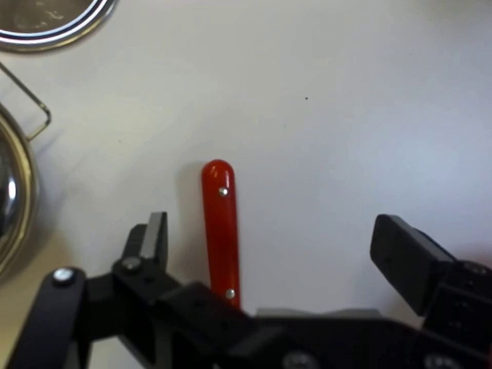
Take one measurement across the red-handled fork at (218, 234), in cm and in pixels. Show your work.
Physical size ≈ 1.7 cm
Edges: (205, 236), (237, 233)
Size in pixels = √((237 − 205)² + (236 − 233)²) = 32 px
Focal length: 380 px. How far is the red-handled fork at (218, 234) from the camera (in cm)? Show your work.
Distance = focal length × physical size / size in pixels = 380 × 1.7 / 32 = 20.2 cm
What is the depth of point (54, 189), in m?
0.193
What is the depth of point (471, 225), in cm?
23.4
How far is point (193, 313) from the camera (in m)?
0.089
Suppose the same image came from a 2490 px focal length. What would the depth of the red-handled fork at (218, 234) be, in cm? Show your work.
Distance = focal length × physical size / size in pixels = 2490 × 1.7 / 32 = 132.3 cm
